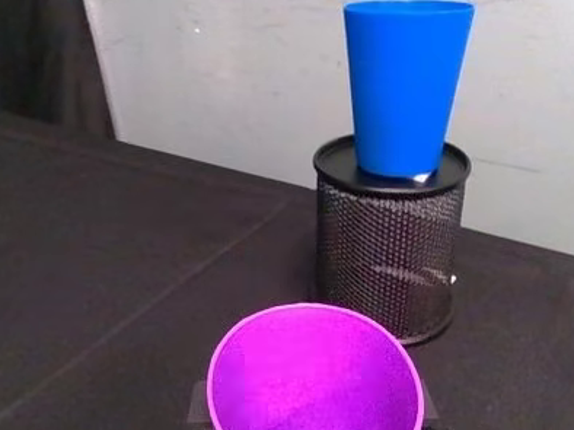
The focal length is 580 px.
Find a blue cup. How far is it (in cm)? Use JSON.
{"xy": [405, 44], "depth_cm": 26.2}
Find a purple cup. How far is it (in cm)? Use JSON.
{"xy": [315, 391], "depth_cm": 16.8}
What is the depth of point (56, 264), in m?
0.41
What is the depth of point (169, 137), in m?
1.03
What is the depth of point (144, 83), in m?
1.01
